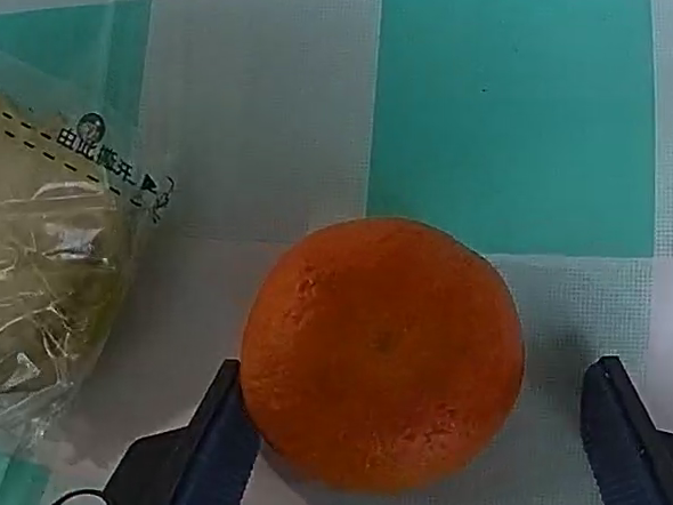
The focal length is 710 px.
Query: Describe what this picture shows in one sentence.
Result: An orange citrus fruit sits between two dark gripper fingers on a green and pale checked cloth, with a clear plastic packet at the left.
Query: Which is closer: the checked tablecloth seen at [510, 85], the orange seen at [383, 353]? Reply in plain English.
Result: The orange.
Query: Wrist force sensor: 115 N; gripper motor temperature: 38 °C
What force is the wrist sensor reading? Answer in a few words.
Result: 115 N
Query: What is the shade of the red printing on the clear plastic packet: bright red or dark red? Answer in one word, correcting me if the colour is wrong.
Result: Black
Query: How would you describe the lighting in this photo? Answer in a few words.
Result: Rather dim, with soft shadows
